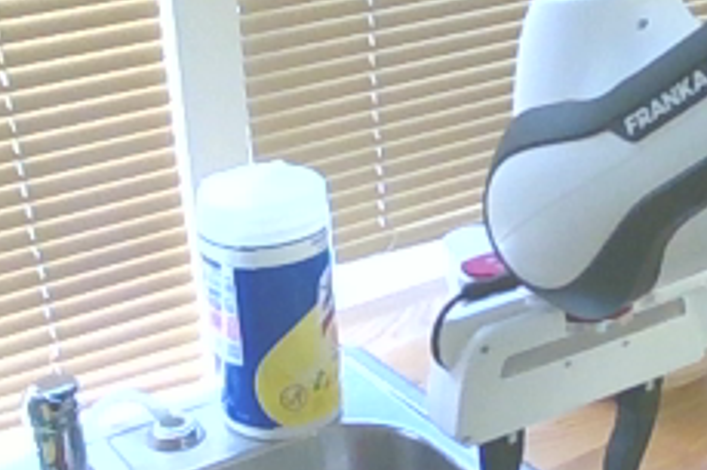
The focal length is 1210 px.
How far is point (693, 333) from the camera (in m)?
0.757
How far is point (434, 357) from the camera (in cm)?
68.3
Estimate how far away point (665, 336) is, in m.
0.745
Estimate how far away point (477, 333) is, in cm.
67.0
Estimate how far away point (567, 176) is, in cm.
52.2
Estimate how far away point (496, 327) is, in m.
0.674
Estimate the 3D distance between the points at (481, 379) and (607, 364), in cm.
9.4
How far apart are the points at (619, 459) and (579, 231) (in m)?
0.314
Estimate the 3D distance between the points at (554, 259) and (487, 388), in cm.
16.9
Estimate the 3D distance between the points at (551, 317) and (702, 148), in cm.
23.1
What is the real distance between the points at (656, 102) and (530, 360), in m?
0.248
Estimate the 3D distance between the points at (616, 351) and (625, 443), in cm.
8.4
